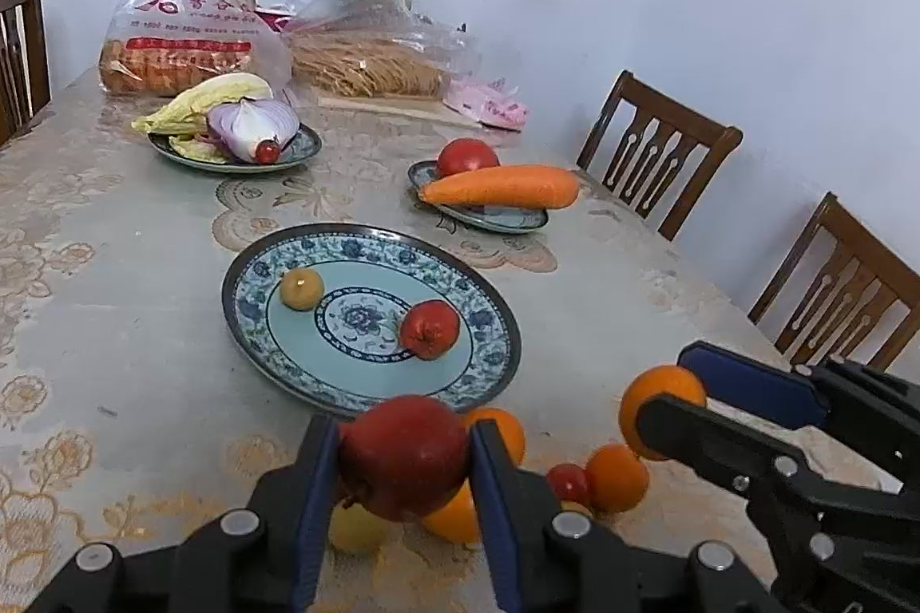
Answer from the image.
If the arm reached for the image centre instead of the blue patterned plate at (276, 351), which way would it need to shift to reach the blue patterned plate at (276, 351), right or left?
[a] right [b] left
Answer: b
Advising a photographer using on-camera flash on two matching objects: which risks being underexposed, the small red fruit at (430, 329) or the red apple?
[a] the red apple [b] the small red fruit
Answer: b
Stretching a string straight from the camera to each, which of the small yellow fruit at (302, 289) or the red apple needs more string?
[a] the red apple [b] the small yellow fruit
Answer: b
